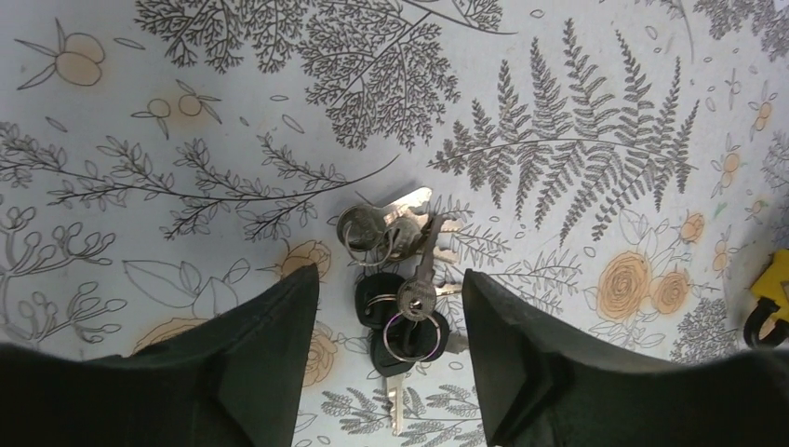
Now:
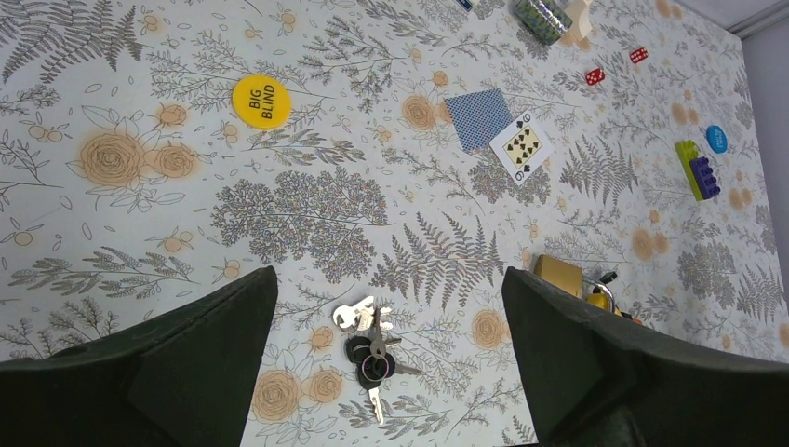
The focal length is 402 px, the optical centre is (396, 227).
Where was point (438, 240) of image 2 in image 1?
[592, 96]
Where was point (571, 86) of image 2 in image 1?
out of view
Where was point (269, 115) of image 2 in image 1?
out of view
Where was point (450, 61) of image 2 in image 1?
out of view
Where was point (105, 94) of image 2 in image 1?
out of view
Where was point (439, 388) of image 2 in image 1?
hidden
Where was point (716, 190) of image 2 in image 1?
out of view
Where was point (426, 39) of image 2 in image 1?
out of view
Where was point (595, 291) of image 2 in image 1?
out of view
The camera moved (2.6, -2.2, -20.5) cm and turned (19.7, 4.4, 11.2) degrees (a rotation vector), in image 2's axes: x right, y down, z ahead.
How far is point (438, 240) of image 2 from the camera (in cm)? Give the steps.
Same point in image 1: (592, 96)
Lens distortion: small
With the camera's turn undone = (592, 96) rotated by (-19.7, -4.4, -11.2) degrees = (531, 210)
Shift in x = 531 - 438 = 93 px
Pixels from centre = 531 - 396 = 135 px
Depth = (focal length · move right - pixels from centre · move ahead) / shift = (402 · 2.6 - 135 · (-20.5)) / 93 = (1045.2 - (-2767.5)) / 93 = 3812.7 / 93 = 41.0 cm
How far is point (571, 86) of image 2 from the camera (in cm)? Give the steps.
Same point in image 1: out of view, so can't triangulate
Depth ≈ 54.5 cm
